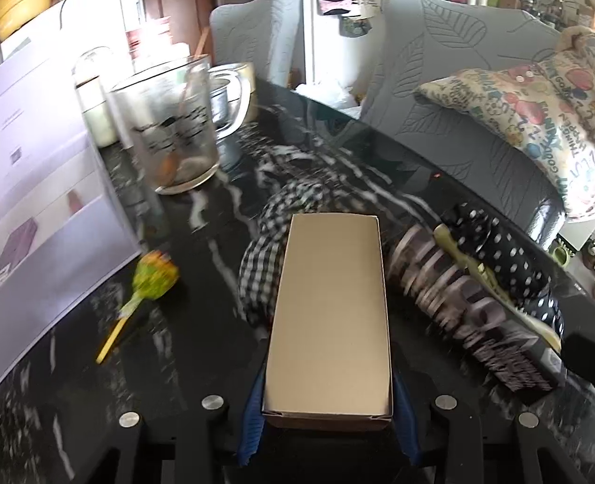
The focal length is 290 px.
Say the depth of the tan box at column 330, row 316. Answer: It's 101 mm away.
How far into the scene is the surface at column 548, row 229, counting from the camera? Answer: 268 mm or so.
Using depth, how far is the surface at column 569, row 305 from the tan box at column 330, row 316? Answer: I get 181 mm.
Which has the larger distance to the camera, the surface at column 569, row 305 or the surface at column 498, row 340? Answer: That would be the surface at column 569, row 305.
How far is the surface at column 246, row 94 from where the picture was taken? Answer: Approximately 249 mm.
